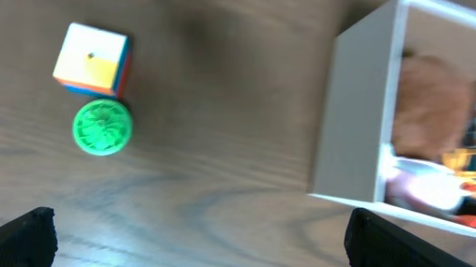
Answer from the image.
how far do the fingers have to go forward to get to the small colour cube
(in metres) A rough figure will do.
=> 0.18
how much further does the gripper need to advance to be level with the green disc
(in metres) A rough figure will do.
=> 0.18
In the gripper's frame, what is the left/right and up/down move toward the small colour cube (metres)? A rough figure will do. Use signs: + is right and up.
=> [-0.09, +0.00]
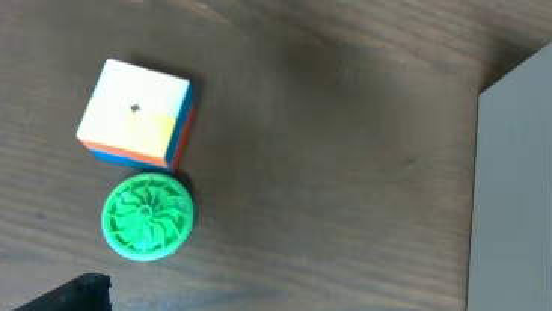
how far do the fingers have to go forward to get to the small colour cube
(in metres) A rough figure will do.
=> 0.18
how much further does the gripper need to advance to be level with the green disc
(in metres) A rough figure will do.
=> 0.17
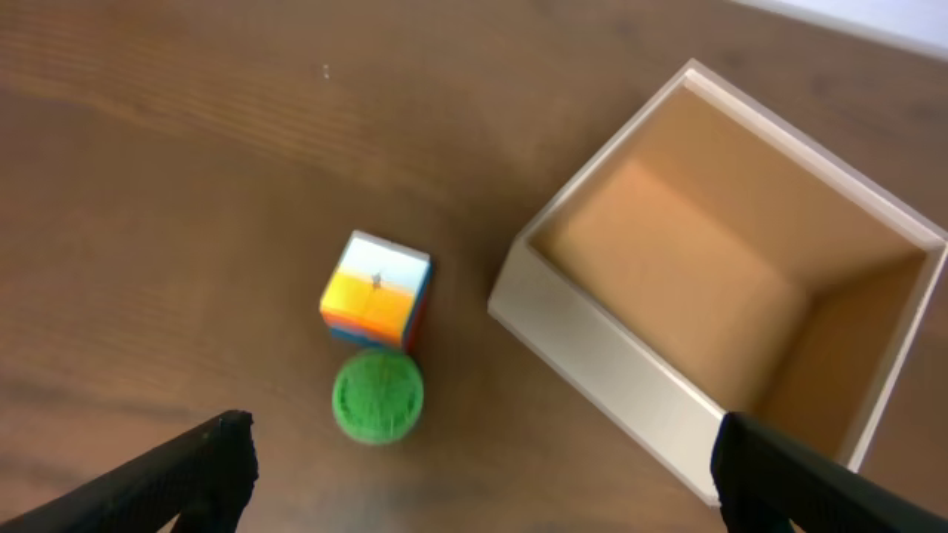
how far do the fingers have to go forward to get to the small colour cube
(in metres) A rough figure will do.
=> 0.17
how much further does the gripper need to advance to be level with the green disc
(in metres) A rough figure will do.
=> 0.15
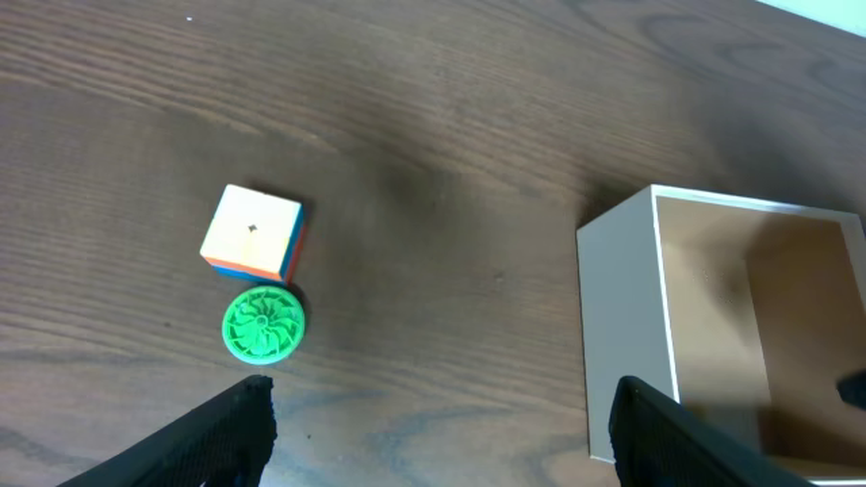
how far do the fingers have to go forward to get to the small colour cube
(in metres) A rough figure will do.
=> 0.18
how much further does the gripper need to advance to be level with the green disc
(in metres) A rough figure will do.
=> 0.17
